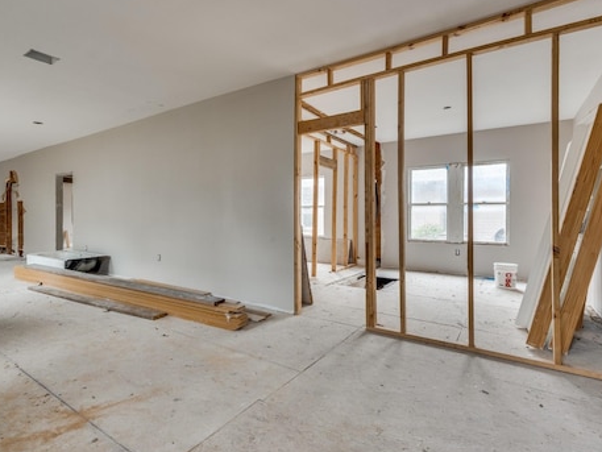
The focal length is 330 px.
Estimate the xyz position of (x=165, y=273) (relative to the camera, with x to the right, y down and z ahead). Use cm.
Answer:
(-231, 79, 530)

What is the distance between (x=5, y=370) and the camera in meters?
2.30

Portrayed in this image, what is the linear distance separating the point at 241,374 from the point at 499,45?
3.46 meters

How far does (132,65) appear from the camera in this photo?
355cm

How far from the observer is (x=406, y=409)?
221 cm

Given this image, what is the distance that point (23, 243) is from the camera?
8406 mm

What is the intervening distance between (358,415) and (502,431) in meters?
0.77

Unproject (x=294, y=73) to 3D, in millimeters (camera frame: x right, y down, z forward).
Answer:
(-113, -1845, 3974)

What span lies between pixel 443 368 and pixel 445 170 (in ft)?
17.5

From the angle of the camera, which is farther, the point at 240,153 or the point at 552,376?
the point at 240,153

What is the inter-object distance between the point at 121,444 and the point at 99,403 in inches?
19.3

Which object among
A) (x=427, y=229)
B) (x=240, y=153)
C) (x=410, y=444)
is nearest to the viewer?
(x=410, y=444)

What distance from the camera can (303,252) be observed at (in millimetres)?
4498

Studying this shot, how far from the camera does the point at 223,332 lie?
341 centimetres

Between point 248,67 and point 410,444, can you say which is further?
point 248,67

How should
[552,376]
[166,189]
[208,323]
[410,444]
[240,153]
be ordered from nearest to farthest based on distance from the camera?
[410,444]
[552,376]
[208,323]
[240,153]
[166,189]

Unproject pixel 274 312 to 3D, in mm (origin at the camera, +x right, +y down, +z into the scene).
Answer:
(-362, 1071, 4105)

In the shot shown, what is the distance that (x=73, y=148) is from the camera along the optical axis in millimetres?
6826

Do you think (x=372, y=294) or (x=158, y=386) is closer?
(x=158, y=386)

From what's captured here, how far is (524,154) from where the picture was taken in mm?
6616

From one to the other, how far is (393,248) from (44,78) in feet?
22.8

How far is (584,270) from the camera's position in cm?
308

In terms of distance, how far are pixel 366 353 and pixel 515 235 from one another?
505 cm
